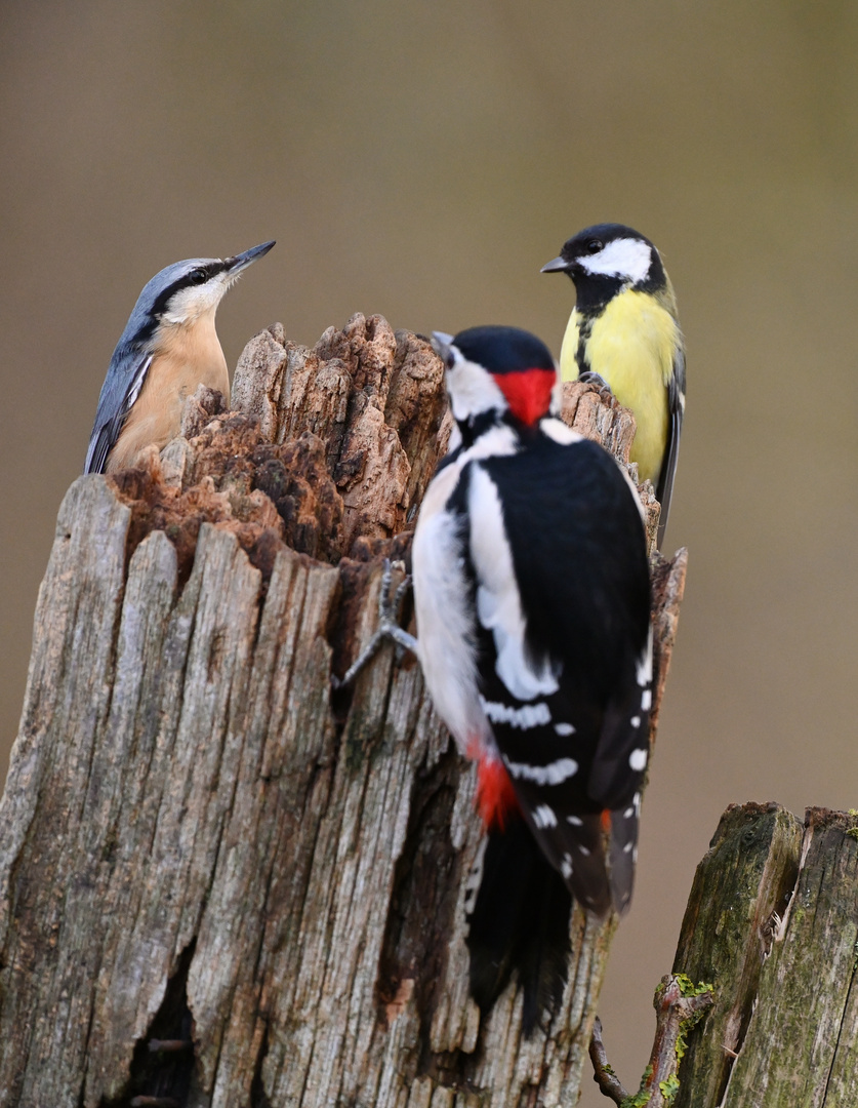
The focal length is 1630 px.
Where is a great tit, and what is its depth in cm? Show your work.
Location: (627, 341)
Endpoints: (597, 225), (659, 544)
Size in pixels = √((659 - 597)² + (544 - 225)²) = 325 px
Physical size ≈ 11.0 cm
Depth = focal length × physical size / size in pixels = 1630 × 11.0 / 325 = 55.2 cm
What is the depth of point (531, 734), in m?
0.277
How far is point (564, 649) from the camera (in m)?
0.278
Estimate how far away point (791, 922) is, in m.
0.316
